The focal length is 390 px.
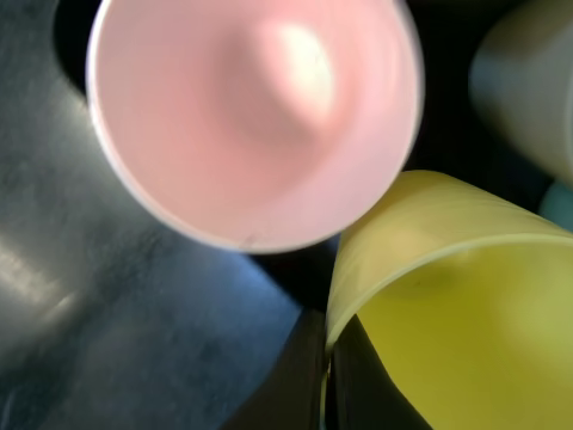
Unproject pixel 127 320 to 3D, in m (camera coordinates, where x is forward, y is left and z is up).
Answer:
(0.210, 0.085, -0.056)

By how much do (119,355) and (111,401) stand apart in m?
0.033

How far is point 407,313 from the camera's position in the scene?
0.155 m

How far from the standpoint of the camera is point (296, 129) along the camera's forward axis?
0.141 m

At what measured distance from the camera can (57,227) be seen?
19.3cm

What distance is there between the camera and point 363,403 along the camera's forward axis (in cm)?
6.3

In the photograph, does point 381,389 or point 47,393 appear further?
point 47,393

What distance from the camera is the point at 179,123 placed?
0.111 metres

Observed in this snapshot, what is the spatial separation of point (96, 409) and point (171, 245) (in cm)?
11.5

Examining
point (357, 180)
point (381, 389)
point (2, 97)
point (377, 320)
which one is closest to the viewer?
point (381, 389)

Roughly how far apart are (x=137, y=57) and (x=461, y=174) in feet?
0.493

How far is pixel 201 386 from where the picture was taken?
0.223 m

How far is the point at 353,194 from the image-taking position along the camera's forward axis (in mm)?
103

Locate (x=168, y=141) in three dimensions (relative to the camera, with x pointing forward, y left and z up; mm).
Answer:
(106, 32, 20)

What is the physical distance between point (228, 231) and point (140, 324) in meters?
0.136

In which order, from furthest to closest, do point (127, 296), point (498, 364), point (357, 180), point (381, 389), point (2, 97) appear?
point (127, 296), point (2, 97), point (498, 364), point (357, 180), point (381, 389)

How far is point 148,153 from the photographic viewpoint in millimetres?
100

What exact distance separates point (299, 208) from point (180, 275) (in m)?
0.113

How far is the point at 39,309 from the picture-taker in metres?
0.208

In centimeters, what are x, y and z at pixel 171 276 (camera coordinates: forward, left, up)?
(20.2, 5.9, -3.2)

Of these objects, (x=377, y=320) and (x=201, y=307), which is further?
(x=201, y=307)

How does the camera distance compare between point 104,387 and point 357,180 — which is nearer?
point 357,180
